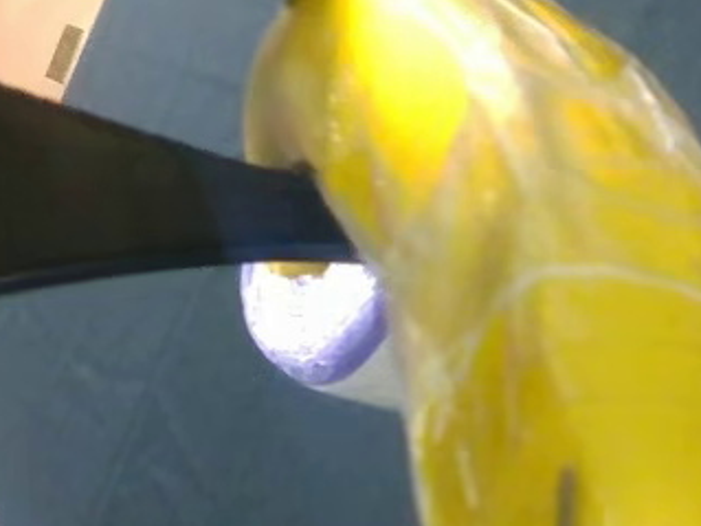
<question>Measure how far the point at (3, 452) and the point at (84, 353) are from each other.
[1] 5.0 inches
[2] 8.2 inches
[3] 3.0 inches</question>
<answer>3</answer>
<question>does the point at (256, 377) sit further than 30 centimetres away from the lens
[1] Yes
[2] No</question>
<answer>1</answer>
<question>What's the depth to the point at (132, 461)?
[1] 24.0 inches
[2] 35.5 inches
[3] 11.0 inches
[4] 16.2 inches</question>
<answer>1</answer>
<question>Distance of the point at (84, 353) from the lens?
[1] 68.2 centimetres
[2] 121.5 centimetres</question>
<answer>1</answer>
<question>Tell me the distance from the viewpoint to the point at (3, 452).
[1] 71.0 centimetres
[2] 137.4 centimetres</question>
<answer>1</answer>
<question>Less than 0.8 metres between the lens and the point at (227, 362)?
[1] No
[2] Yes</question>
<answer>2</answer>
